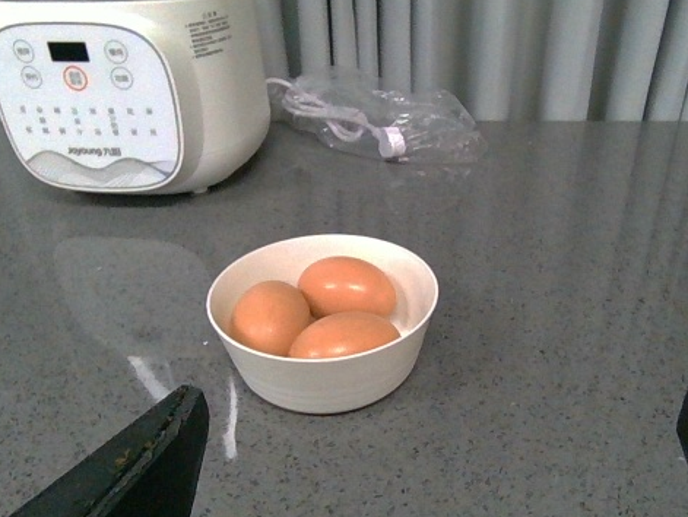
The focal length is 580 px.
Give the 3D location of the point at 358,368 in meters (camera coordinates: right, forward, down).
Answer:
(0.007, 0.256, 0.049)

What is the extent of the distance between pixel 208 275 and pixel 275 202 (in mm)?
126

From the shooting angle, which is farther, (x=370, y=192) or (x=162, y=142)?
(x=370, y=192)

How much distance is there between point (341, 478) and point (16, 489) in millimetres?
140

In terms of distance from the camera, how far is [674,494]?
23.2 centimetres

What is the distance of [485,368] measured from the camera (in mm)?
308

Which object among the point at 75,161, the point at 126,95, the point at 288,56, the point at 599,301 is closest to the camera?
the point at 599,301

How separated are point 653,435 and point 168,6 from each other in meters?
0.419

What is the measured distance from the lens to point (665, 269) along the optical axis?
389mm

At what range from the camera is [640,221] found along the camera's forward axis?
45.4 centimetres

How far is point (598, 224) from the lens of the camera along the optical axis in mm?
454

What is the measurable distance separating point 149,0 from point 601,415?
403mm

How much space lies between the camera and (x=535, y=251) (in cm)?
41.8

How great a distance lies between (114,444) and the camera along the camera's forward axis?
8.4cm

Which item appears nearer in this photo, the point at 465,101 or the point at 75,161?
the point at 75,161

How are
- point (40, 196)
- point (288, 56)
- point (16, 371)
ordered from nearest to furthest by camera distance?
1. point (16, 371)
2. point (40, 196)
3. point (288, 56)

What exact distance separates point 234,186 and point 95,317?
0.690 ft

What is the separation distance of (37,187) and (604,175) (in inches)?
21.06

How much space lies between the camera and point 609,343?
32.0 centimetres

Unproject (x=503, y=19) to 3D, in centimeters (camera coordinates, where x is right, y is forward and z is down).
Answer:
(18.3, 65.9, -27.4)

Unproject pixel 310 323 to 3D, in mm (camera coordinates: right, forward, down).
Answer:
(-17, 305, 34)

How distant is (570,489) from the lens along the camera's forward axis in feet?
0.780
